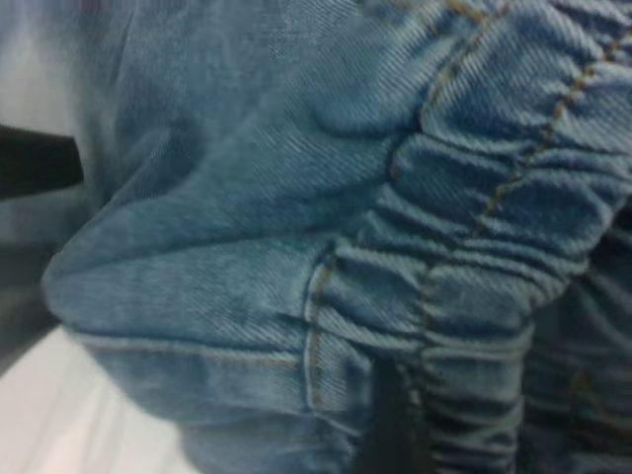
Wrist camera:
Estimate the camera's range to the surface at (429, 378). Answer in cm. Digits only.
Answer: 11.3
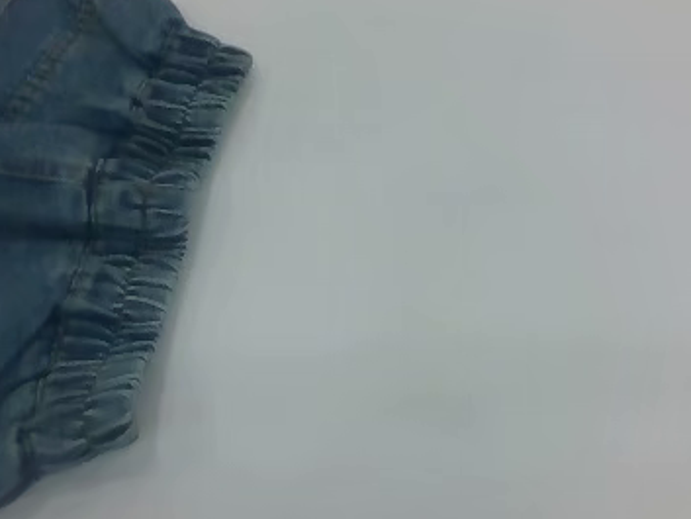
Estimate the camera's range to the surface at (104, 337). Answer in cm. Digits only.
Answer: 47.4
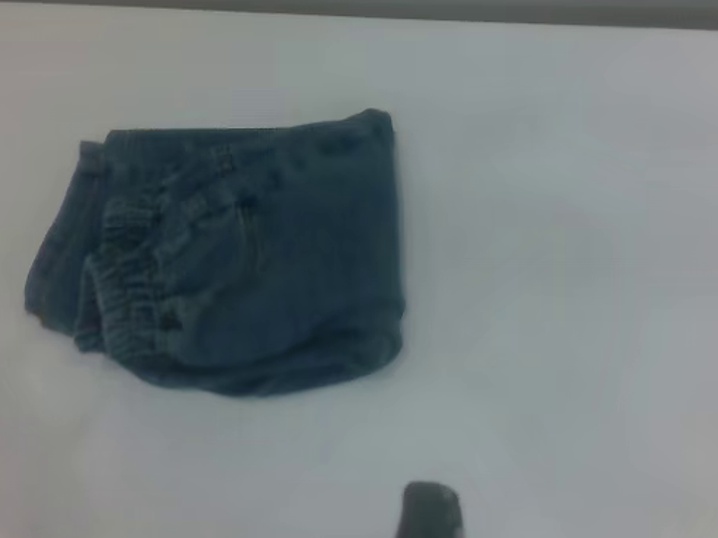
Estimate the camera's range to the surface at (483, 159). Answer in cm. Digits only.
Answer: 68.6
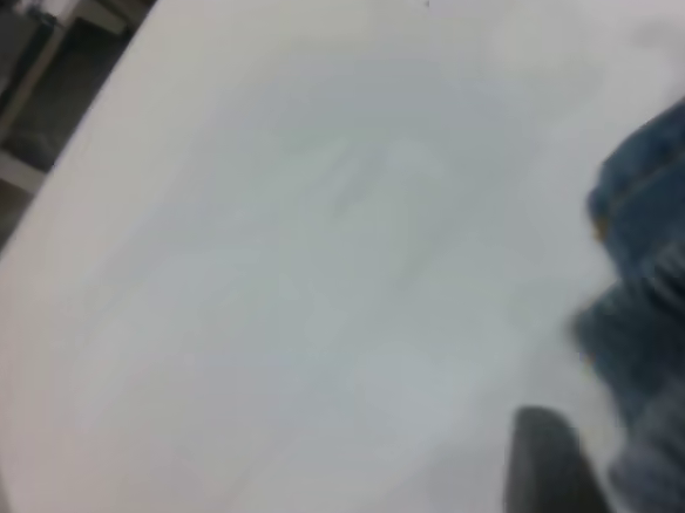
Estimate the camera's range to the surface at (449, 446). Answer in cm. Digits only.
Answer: 28.3
